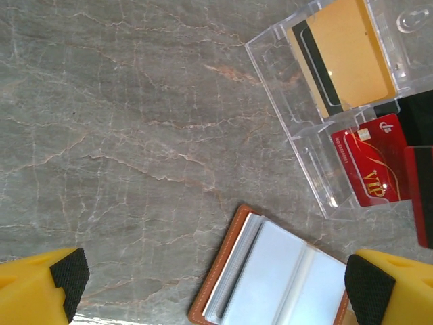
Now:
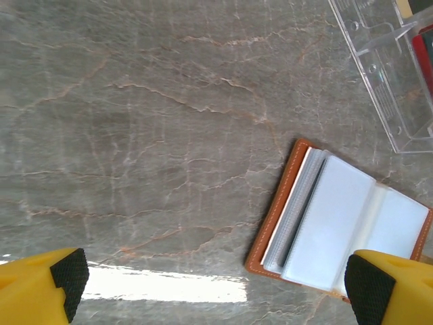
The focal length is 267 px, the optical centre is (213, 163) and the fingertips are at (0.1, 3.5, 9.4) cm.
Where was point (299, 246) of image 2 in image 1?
[236, 299]
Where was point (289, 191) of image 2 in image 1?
[230, 250]
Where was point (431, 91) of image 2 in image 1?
[347, 171]
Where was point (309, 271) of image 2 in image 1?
[246, 322]
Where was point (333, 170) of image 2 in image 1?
[269, 234]
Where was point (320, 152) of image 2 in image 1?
[258, 217]
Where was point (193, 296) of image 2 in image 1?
out of view
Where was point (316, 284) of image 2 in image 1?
out of view
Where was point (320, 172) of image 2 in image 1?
[257, 234]
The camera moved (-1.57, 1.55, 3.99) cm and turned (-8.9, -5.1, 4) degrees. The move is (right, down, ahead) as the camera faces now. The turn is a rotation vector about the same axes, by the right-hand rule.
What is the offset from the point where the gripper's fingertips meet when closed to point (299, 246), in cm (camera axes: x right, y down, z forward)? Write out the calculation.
Match in image 1: (236, 299)
Lens distortion: small
Corrected for the turn = (236, 299) rotated by (8.9, 5.1, -4) degrees = (266, 249)
Shift in x = 266 − 299 = -33 px
Pixels from centre = 266 − 213 = 53 px
Depth = (focal length × move right − pixels from centre × move ahead) ÷ shift = (267 × (-1.57) − 53 × 3.99) ÷ (-33) = (-419.19 − 211.47) ÷ (-33) = -630.66 ÷ (-33) = 19.1 cm
Right of the camera = (x − centre x) × depth ÷ focal length = (299 − 213) × 19.1 ÷ 267 = 6.2 cm
Down from the camera = (y − centre y) × depth ÷ focal length = (246 − 163) × 19.1 ÷ 267 = 5.9 cm
Offset = (right, down, depth) − fingertips = (6.2, 5.9, 19.1) − (0.1, 3.5, 9.4) = (6.1, 2.4, 9.7) cm
Is that point where the fingertips would close? no
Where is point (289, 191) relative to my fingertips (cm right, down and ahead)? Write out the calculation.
Match in image 1: (230, 250)
Lens distortion: small
Corrected for the turn = (230, 250) rotated by (8.9, 5.1, -4) degrees = (257, 204)
Shift in x = 257 − 289 = -32 px
Pixels from centre = 257 − 213 = 44 px
Depth = (focal length × move right − pixels from centre × move ahead) ÷ shift = (267 × (-1.57) − 44 × 3.99) ÷ (-32) = (-419.19 − 175.56) ÷ (-32) = -594.75 ÷ (-32) = 18.6 cm
Right of the camera = (x − centre x) × depth ÷ focal length = (289 − 213) × 18.6 ÷ 267 = 5.3 cm
Down from the camera = (y − centre y) × depth ÷ focal length = (191 − 163) × 18.6 ÷ 267 = 2.0 cm
Offset = (right, down, depth) − fingertips = (5.3, 2.0, 18.6) − (0.1, 3.5, 9.4) = (5.2, -1.5, 9.2) cm
Is that point where the fingertips would close? no
